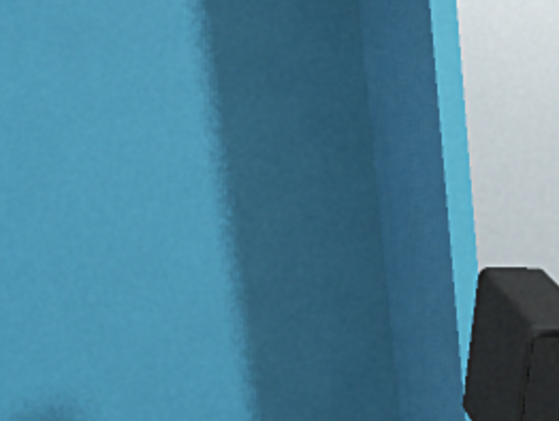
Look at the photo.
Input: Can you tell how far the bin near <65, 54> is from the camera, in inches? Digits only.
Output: 9.4
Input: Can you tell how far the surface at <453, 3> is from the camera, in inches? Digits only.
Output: 7.3
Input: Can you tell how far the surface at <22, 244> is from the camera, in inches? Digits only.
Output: 9.8
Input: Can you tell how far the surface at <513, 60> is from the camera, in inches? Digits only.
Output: 10.1
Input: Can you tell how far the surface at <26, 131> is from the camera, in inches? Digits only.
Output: 9.6
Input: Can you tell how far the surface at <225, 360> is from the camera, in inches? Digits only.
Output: 10.4
